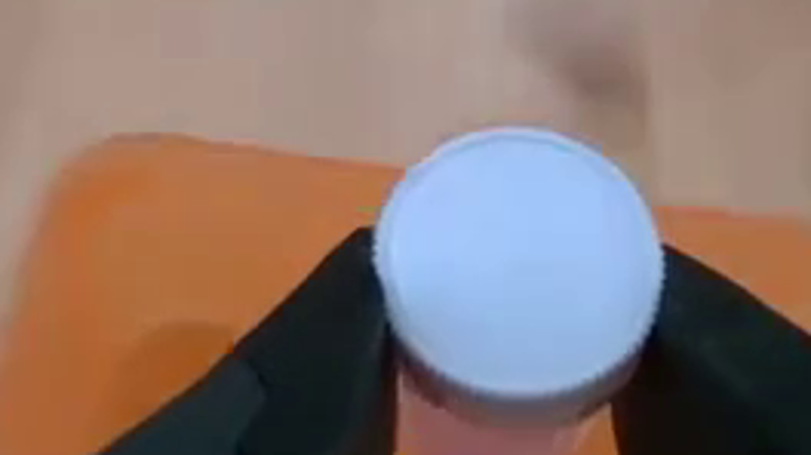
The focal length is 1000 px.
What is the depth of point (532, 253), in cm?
8.7
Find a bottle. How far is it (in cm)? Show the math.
Location: (517, 259)
Edge pixels: (394, 337), (658, 293)
Span in the image = √((658 - 394)² + (337 - 293)²) = 268 px
Physical span ≈ 2.3 cm
Distance = focal length · physical span / span in the image = 1000 · 2.3 / 268 = 8.6 cm
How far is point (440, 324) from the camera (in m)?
0.085
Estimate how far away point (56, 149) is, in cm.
27.2
